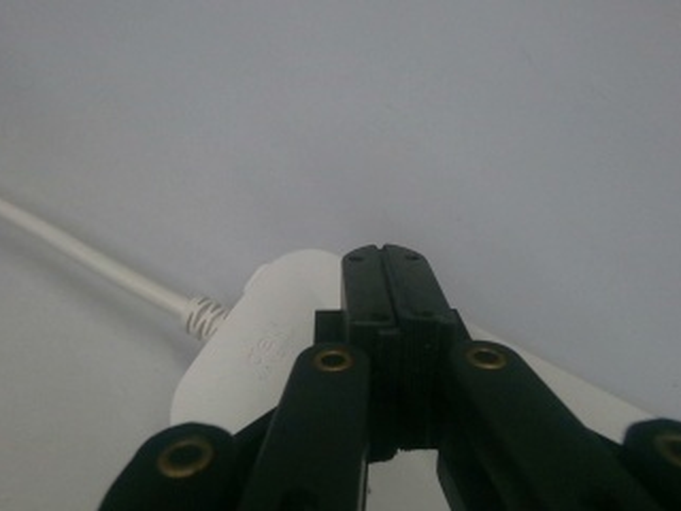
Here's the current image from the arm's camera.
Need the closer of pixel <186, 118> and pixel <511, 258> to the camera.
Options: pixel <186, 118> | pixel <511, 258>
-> pixel <511, 258>
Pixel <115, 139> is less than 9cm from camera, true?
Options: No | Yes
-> No
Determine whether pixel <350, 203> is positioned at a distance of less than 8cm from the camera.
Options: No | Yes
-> No
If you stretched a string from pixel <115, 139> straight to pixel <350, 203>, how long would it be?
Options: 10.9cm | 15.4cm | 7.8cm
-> 10.9cm
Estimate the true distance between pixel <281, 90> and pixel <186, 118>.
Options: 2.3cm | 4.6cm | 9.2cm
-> 4.6cm
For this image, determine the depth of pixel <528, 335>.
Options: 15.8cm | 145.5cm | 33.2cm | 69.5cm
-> 15.8cm
